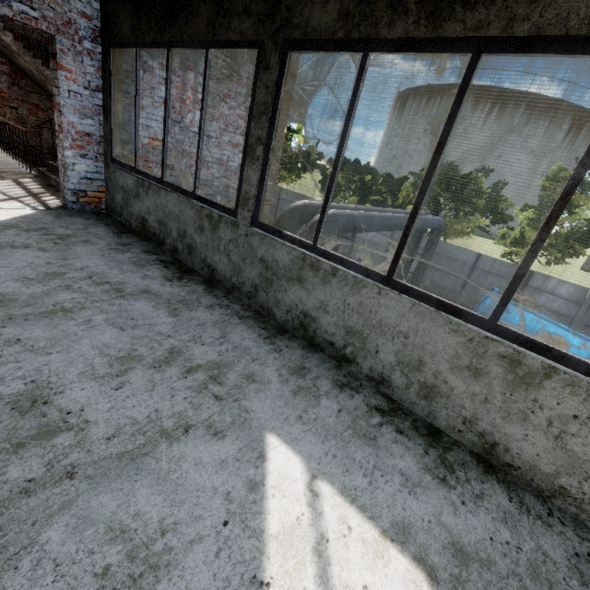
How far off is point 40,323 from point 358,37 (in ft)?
9.99

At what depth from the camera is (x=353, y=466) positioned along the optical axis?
1.72 m

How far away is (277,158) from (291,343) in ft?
20.1

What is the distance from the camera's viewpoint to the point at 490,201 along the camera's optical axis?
21141 millimetres

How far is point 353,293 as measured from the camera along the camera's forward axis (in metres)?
2.40

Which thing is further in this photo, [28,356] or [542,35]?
[28,356]

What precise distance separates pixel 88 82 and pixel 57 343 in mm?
4132

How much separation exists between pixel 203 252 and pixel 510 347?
3.09 metres

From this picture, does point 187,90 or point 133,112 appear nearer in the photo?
point 133,112

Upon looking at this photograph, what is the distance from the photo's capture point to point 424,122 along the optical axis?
245 feet

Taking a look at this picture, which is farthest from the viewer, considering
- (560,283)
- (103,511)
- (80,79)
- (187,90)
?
(560,283)

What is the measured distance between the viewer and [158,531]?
123 cm

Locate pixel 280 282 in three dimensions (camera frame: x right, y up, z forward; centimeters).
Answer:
(-14, 12, 286)

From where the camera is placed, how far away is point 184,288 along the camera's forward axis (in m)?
3.21

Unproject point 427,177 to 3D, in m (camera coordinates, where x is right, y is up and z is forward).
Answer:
(0.87, 0.77, 1.93)

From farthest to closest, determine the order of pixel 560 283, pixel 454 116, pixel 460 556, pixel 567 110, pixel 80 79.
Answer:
pixel 567 110, pixel 560 283, pixel 80 79, pixel 454 116, pixel 460 556

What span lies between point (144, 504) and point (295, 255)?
2006mm

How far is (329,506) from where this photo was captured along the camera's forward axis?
58.4 inches

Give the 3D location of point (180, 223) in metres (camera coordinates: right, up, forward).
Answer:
(-1.45, 0.90, 3.72)

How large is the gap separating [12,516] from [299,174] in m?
31.4

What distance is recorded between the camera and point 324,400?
2156 millimetres

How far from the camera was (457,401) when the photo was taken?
206 centimetres

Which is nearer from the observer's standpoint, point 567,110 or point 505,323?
point 505,323
